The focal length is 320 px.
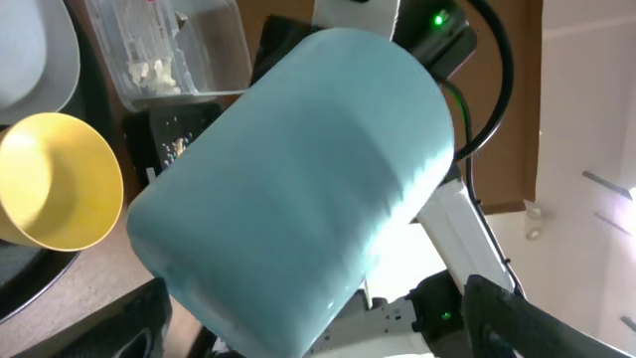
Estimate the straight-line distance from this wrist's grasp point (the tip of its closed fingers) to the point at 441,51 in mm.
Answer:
222

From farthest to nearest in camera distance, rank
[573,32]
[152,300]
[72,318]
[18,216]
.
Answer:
1. [573,32]
2. [72,318]
3. [18,216]
4. [152,300]

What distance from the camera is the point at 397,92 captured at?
0.319ft

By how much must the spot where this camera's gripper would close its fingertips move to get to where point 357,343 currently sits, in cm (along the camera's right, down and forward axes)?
(5.1, 18.1, 32.7)

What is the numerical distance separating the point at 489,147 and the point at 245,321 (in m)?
0.956

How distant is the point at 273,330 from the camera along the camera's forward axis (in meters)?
0.088

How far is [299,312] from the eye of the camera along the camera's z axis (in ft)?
0.299

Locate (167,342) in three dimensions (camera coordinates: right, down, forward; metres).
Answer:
(-0.213, 0.229, 0.451)

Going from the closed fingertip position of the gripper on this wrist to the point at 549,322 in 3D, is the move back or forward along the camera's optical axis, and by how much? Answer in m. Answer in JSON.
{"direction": "back", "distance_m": 0.030}

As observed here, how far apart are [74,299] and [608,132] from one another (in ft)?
11.140

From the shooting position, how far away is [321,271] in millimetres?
95

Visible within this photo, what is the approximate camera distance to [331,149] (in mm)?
85

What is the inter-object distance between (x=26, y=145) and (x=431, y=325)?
1.512ft

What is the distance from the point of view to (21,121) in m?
0.249

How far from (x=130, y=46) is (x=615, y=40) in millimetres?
3063

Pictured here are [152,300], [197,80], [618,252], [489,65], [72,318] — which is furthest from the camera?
[618,252]

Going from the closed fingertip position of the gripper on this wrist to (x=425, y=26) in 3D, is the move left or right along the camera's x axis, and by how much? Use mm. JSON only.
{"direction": "right", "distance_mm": 79}

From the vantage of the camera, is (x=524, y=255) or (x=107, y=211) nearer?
(x=107, y=211)

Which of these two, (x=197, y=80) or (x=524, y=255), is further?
(x=524, y=255)

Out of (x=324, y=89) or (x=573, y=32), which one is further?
(x=573, y=32)

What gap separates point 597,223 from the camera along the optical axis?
2848 mm

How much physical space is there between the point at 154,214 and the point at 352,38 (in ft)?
0.263

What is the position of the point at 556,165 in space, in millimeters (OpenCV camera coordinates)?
(1985, -119, 2674)

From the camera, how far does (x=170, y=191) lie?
0.091 m

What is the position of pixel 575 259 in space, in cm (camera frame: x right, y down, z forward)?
(242.6, 74.8, 301.2)

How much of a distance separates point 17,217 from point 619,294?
4379 mm

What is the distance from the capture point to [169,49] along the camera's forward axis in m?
0.398
